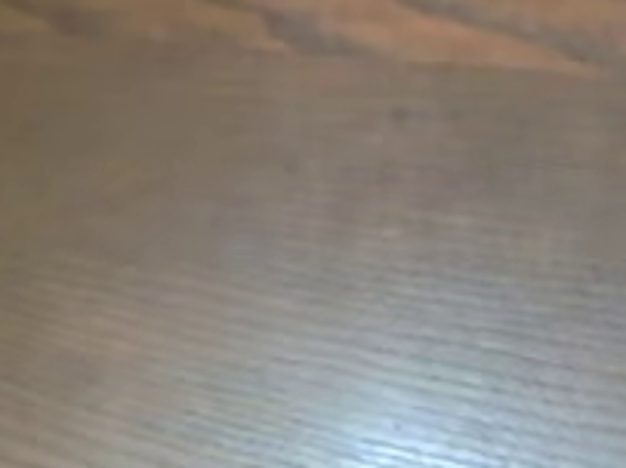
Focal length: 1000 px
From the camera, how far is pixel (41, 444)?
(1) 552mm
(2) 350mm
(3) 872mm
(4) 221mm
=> (2)
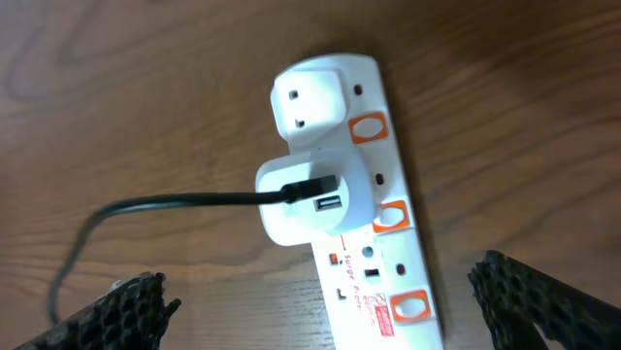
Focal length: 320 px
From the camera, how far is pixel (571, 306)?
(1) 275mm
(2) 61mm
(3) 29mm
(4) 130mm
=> (2)
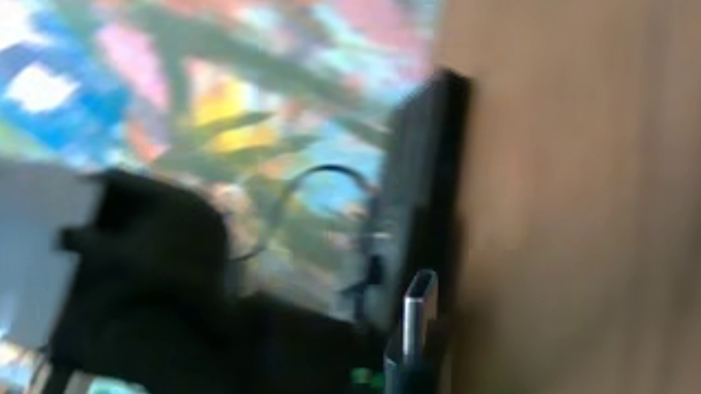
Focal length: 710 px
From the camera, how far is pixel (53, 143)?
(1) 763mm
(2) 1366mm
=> (2)
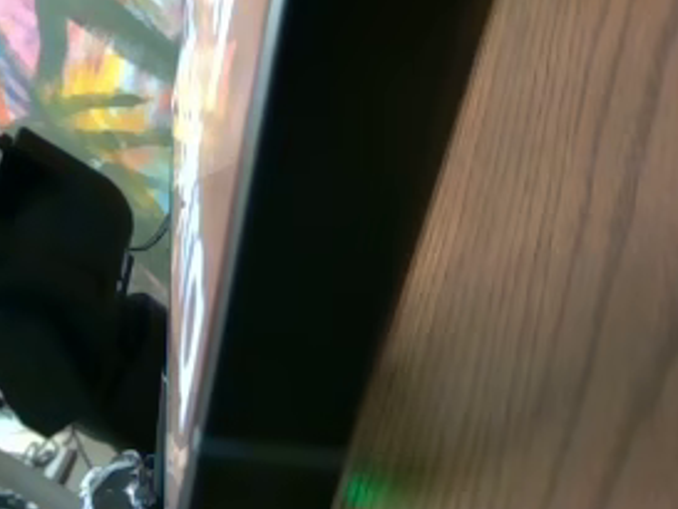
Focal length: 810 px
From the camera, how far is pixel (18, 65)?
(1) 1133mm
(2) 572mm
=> (1)
